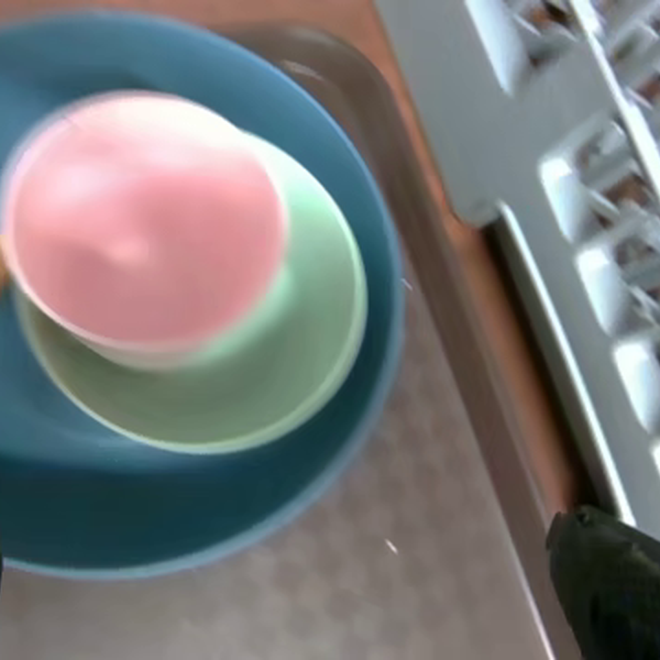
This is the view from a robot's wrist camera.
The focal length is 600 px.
(1) How far ahead of your fingertips is the mint-green bowl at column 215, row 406, counting only the way the gripper faces? Tell me briefly.
Solution: Looks like 10.8 cm.
(2) Would a 20 cm advance of the TCP along its approach vector fall short of the pink cup?
Solution: No
(3) can u tell if the pink cup is left or right of gripper
Tell me briefly.
Solution: It's left for the pink cup.
(4) Along the approach vector, what's the offset from the TCP to the dark-blue plate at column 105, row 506? Tell me briefly.
Solution: Approx. 9.0 cm.
